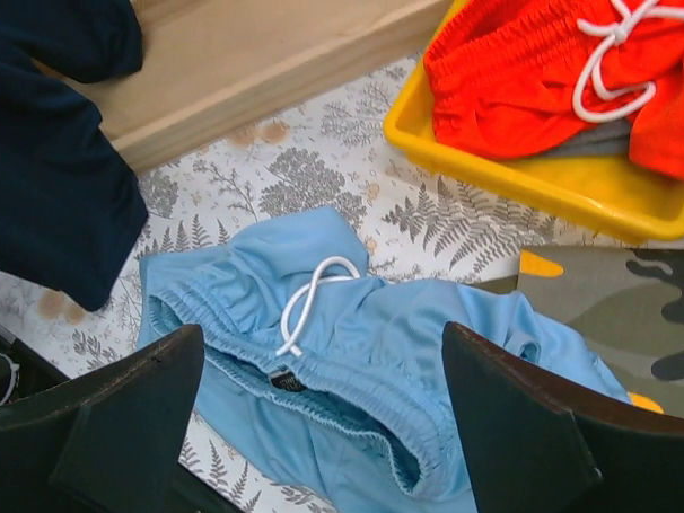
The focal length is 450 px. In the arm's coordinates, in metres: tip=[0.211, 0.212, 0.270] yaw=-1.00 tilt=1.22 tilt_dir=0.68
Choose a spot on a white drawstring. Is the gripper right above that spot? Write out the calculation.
White drawstring: at (615, 33)
Spot straight below the gripper: (397, 381)
Error right in the picture ≈ 0.183 m
Error up in the picture ≈ 0.259 m
Picture right, in the arm's axes = (cos(yaw), sin(yaw)) = (cos(-1.00), sin(-1.00)) = (0.540, -0.841)
Picture up, in the arm's axes = (-sin(yaw), cos(yaw)) = (0.841, 0.540)
Move = error right × picture right + error up × picture up = 0.183 × (0.540, -0.841) + 0.259 × (0.841, 0.540) = (0.317, -0.014) m
New position = tip + move = (0.211, 0.212) + (0.317, -0.014) = (0.528, 0.198) m
Distance to move = √(0.317² + (-0.014)²) = 0.317 m
Lined up (within 0.02 m)? 0.317 ≥ 0.02, so no
